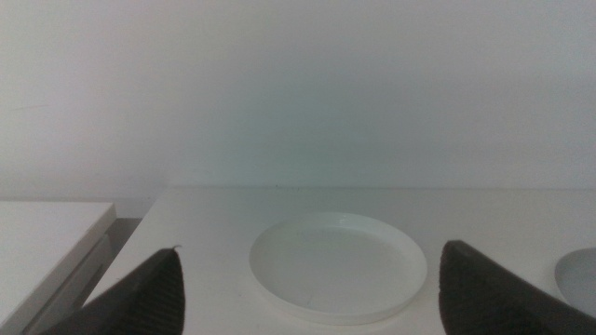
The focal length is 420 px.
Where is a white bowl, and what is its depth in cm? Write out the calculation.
Location: (339, 266)
Edges: (250, 262), (426, 274)
Size in pixels = √((426 - 250)² + (274 - 262)²) = 176 px
True size ≈ 18.1 cm
Depth = focal length × true size / size in pixels = 420 × 18.1 / 176 = 43.2 cm
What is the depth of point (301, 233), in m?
0.521
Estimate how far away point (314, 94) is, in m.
0.603
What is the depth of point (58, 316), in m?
0.449
